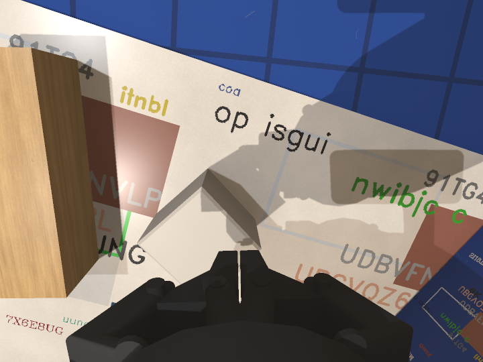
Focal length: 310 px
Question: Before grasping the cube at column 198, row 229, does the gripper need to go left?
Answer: yes

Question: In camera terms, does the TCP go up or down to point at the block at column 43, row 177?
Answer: up

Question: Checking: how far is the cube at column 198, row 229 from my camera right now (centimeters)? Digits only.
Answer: 13.1

